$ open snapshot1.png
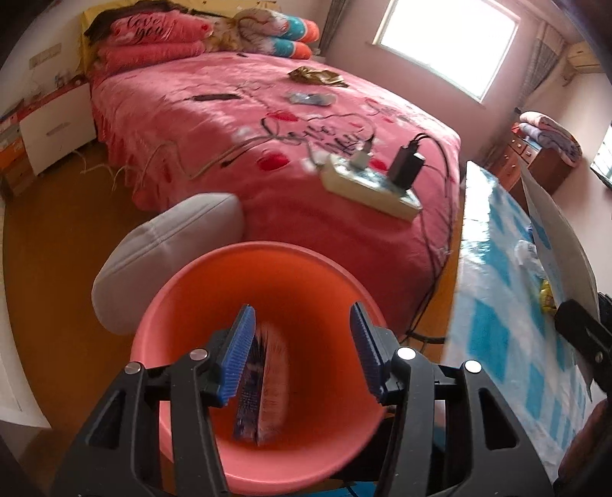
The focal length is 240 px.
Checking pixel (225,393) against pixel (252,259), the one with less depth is pixel (225,393).
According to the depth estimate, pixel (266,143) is 38.6cm from the camera.
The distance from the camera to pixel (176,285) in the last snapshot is 16.8cm.
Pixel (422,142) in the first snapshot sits 64.9cm from the camera.
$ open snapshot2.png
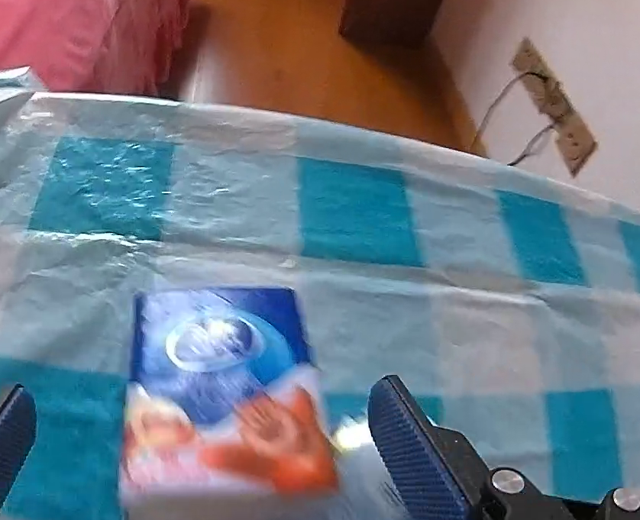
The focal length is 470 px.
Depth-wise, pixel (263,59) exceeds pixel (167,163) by 100.3cm.
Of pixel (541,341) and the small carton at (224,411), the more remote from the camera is pixel (541,341).
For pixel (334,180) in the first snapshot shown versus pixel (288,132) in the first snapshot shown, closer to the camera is pixel (334,180) in the first snapshot shown.
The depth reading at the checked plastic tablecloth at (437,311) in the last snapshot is 19.7cm.
